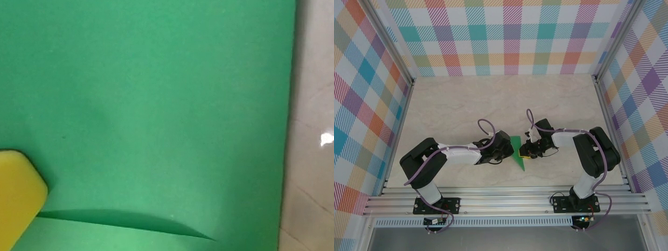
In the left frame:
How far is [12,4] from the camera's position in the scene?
8.6 centimetres

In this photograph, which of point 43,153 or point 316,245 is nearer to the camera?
point 316,245

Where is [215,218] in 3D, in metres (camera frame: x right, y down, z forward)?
(0.011, 0.021, 0.080)

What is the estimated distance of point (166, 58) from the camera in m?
0.073

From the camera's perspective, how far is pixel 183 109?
75 mm

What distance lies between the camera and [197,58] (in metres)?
0.069

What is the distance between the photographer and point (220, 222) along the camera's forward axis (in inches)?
3.16

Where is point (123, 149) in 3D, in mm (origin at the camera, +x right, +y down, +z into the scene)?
(-10, 6, 86)

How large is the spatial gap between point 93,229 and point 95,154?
0.85 inches

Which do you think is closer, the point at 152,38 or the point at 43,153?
the point at 152,38

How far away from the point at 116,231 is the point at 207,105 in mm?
44

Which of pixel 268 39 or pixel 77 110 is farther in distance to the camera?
pixel 77 110

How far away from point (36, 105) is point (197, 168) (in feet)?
0.138

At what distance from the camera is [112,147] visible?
87 millimetres

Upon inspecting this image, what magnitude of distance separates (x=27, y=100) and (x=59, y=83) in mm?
10

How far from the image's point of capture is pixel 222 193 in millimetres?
77

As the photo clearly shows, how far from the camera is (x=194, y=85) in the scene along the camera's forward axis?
7.2 centimetres

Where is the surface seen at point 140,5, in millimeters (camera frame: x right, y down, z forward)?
(-5, -23, 73)

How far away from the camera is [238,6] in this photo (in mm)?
61
